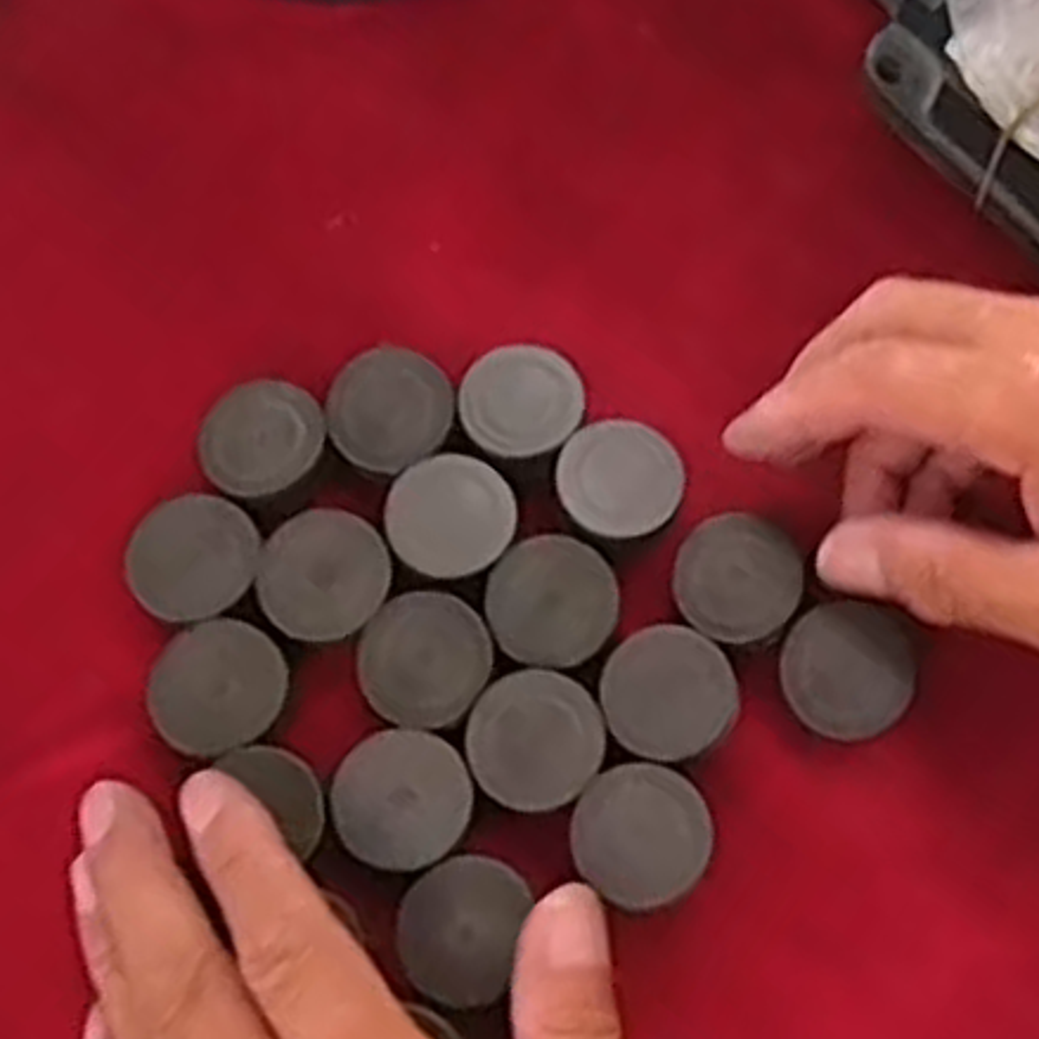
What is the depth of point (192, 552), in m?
0.36
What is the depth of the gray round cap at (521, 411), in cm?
38.6
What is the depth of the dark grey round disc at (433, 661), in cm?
35.6
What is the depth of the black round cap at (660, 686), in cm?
35.5
